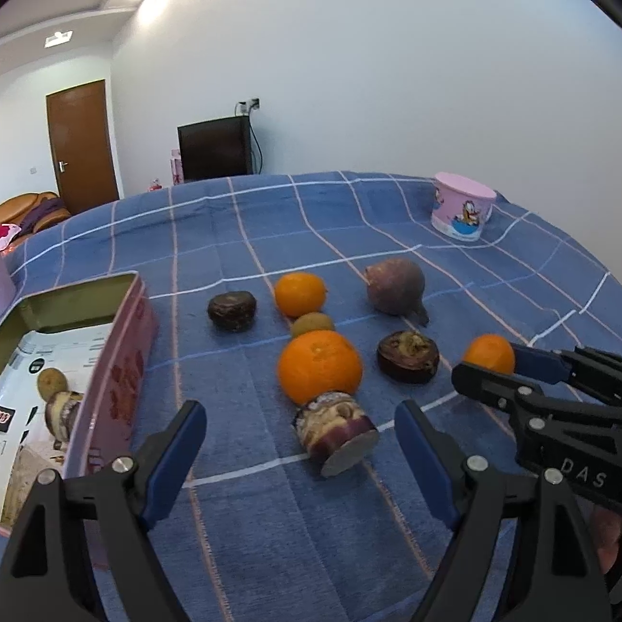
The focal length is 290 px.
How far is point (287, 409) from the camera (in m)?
0.162
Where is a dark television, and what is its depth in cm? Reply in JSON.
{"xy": [215, 148], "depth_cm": 148.6}
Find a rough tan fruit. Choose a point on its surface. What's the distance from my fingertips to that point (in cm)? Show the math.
Where the fingertips would meet: at (298, 403), depth ≈ 13.1 cm
Rough tan fruit: at (313, 320), depth ≈ 19.3 cm
Ahead = object depth - fingertip depth = 19.3 - 13.1 = 6.2 cm
Right of the fingertips ≈ 1.0 cm
Down from the fingertips ≈ -3.9 cm
Total distance = √(ahead² + right² + down²) = √(6.2² + 1.0² + (-3.9)²) = 7.4 cm
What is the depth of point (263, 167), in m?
1.537
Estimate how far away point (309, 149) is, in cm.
128.2
